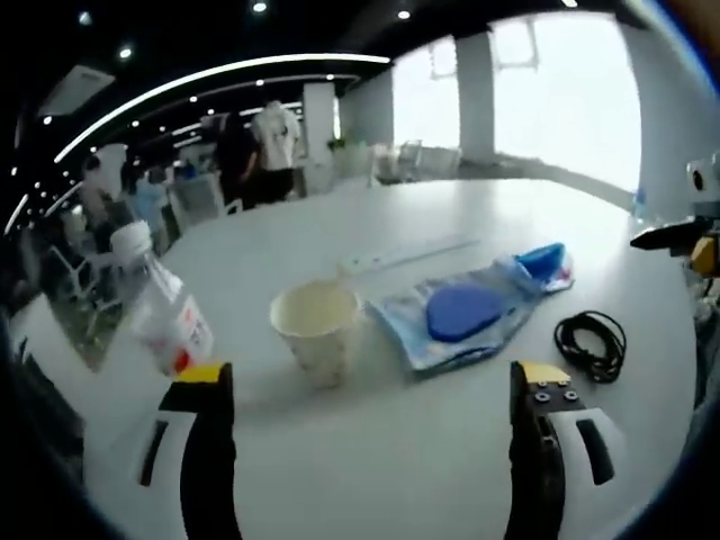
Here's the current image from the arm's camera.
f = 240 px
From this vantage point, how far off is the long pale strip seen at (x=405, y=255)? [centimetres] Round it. approximately 42cm
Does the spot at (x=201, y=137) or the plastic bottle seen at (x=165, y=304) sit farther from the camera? the spot at (x=201, y=137)
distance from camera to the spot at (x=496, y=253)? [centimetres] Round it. approximately 41cm
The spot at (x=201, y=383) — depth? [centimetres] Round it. approximately 7cm
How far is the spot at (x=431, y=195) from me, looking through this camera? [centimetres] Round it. approximately 82cm
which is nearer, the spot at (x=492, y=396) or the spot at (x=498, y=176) the spot at (x=492, y=396)
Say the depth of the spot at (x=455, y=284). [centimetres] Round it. approximately 31cm
